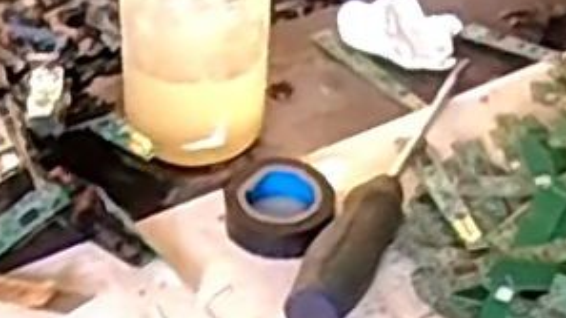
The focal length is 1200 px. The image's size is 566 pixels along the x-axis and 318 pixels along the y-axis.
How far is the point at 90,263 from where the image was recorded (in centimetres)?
53.5

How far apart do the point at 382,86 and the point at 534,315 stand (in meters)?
0.187

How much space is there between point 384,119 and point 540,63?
9.9 centimetres

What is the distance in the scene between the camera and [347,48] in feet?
2.247

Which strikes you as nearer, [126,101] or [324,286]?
[324,286]

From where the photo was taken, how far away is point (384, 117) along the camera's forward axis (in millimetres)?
643

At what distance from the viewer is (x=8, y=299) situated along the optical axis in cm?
50.5

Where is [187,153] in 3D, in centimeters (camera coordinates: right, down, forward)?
(-4.7, -0.3, 59.4)

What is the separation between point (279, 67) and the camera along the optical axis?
688 millimetres

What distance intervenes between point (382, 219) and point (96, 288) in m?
0.131

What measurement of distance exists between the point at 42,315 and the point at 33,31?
83.0 centimetres

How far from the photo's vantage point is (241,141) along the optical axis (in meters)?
0.601

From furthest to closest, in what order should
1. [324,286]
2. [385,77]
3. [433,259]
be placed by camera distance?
[385,77] > [433,259] > [324,286]

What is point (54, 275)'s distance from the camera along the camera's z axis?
1.732 feet

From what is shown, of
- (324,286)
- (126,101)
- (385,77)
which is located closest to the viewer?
(324,286)

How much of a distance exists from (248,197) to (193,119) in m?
0.049

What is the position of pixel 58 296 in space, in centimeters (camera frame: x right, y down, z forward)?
(-9.5, 5.8, 50.1)

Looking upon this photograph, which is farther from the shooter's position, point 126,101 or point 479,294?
point 126,101

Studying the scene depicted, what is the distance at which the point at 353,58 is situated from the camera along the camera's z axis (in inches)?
26.72

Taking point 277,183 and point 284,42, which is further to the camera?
point 284,42

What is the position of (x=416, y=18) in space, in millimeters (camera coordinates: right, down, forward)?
(76, -81, 697)

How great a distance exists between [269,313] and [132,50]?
0.486 feet

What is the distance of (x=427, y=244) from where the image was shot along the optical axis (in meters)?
0.550
